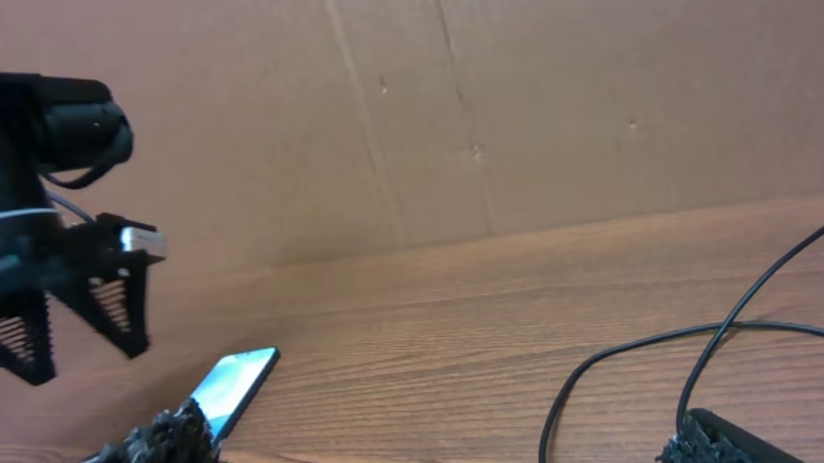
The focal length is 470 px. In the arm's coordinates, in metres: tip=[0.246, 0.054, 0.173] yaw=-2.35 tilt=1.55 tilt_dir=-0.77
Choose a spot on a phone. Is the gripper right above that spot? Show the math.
Phone: pixel (226, 391)
Going straight down, the gripper lands: below the image
Offset right in the image ≈ -0.284 m
Offset up in the image ≈ 0.289 m
Image right, in the arm's axes = (cos(yaw), sin(yaw)) = (cos(-2.35), sin(-2.35)) = (-0.703, -0.711)
Image up, in the arm's axes = (-sin(yaw), cos(yaw)) = (0.711, -0.703)
Move = offset right × image right + offset up × image up = -0.284 × (-0.703, -0.711) + 0.289 × (0.711, -0.703) = (0.405, -0.001) m
New position = tip + move = (0.246, 0.054) + (0.405, -0.001) = (0.651, 0.053) m
Length of the move = √(0.405² + (-0.001)²) = 0.405 m
Lined up (within 0.02 m)? 0.405 ≥ 0.02, so no
